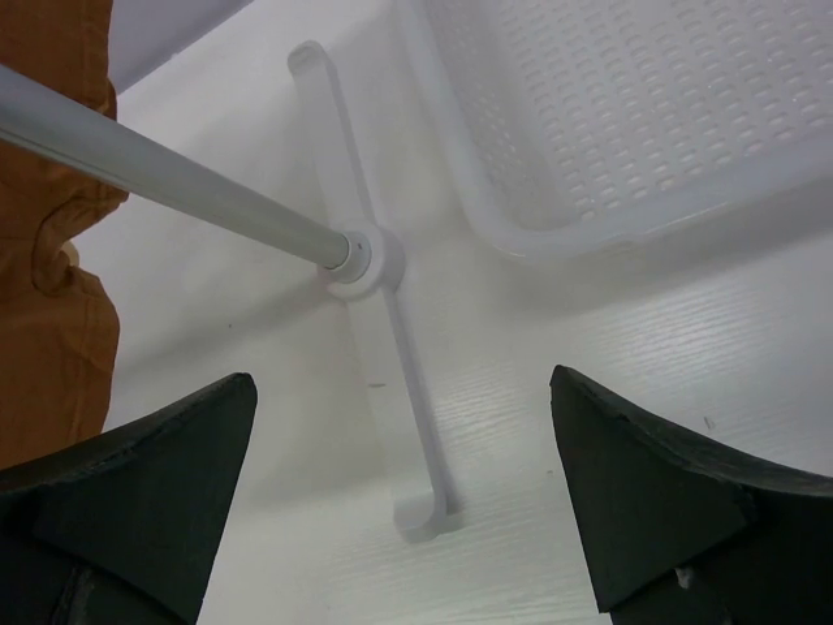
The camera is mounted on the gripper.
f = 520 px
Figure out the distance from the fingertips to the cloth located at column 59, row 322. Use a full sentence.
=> Distance from the claw tips to the cloth is estimated at 20.4 cm.
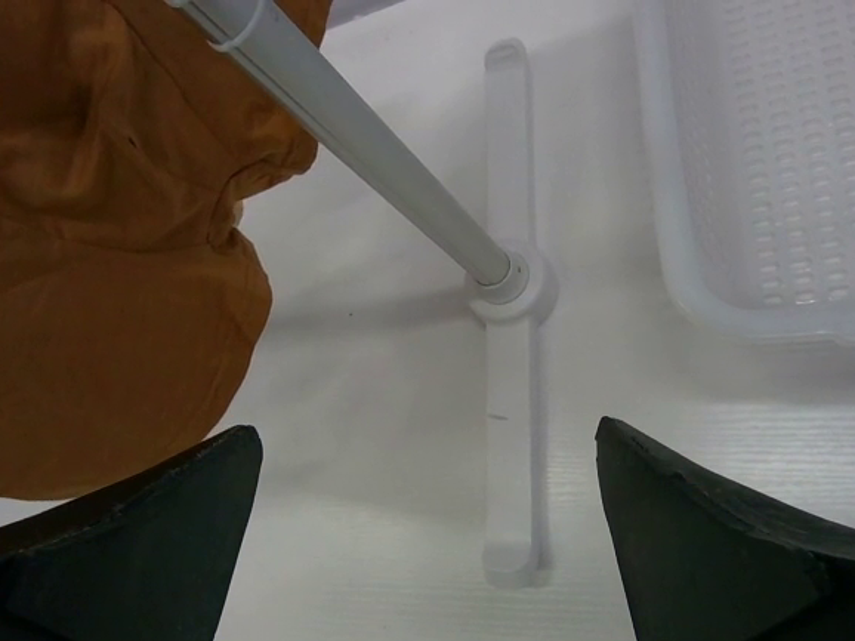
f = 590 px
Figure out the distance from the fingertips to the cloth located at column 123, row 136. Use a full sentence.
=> Distance from the claw tips to the cloth is estimated at 16.9 cm.
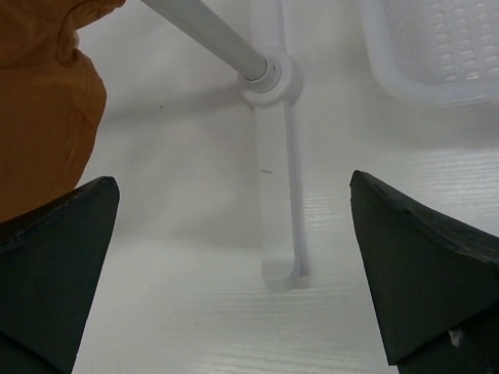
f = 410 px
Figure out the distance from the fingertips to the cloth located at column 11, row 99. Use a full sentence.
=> Distance from the claw tips to the cloth is estimated at 18.1 cm.
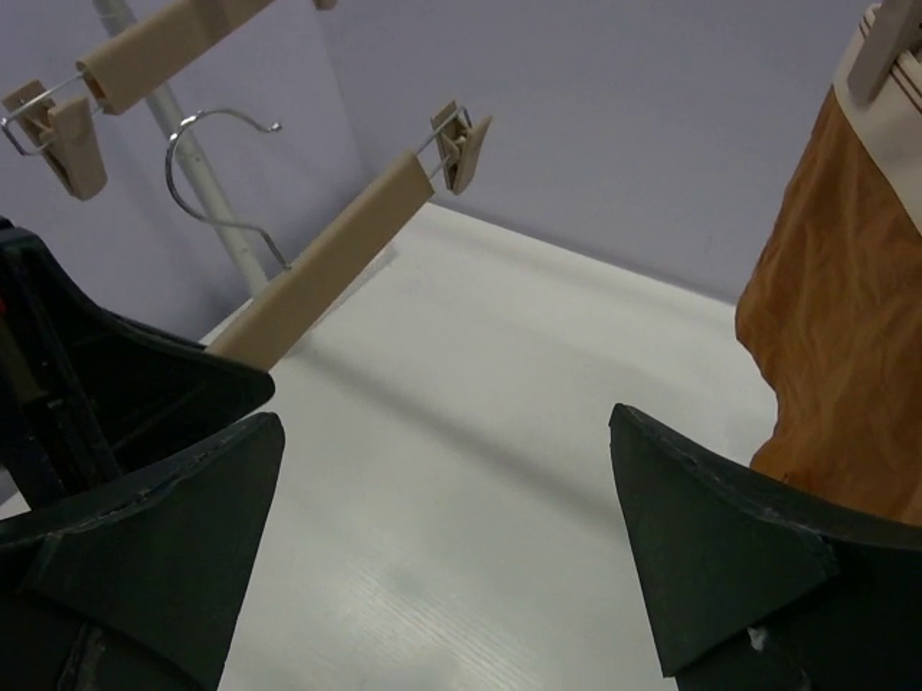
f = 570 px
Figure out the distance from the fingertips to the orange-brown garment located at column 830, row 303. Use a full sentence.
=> Distance from the claw tips to the orange-brown garment is estimated at 24.6 cm.
